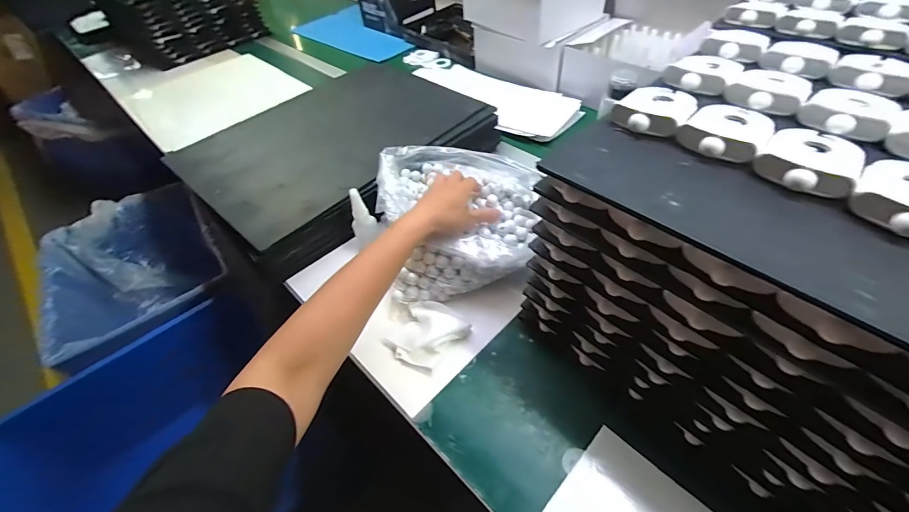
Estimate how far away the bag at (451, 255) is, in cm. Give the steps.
Edges: (381, 218), (538, 218)
Physical size ~ 22.0 cm
Apparent size = 538 - 381 = 157 px
Focal length ~ 380 px
Depth = focal length * physical size / apparent size = 380 * 22.0 / 157 = 53.2 cm
